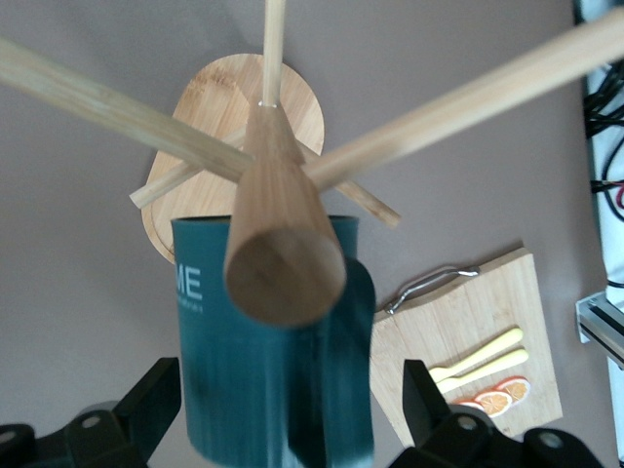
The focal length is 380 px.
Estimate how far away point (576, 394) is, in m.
0.58
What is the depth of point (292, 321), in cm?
7.8
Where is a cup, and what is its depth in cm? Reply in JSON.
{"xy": [264, 361], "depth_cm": 11.5}
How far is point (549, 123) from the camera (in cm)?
37.6
